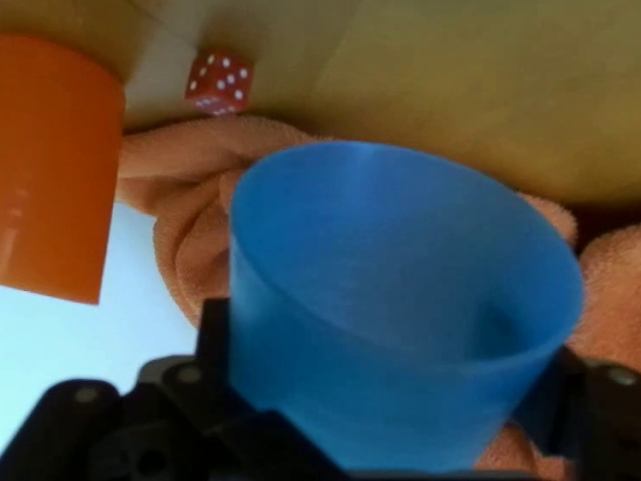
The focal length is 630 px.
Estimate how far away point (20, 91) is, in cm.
21.0
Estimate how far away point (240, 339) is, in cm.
13.6
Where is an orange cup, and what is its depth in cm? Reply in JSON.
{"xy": [2, 216], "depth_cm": 19.8}
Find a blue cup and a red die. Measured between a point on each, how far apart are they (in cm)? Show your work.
Blue cup: at (386, 365), depth ≈ 11.0 cm
Red die: at (219, 82), depth ≈ 19.6 cm
Difference across the image ≈ 8.1 cm
Depth difference = 19.6 - 11.0 = 8.6 cm
Total distance = √(difference across the image² + depth difference²) = √(8.1² + 8.6²) = 11.8 cm
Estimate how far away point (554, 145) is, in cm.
21.2
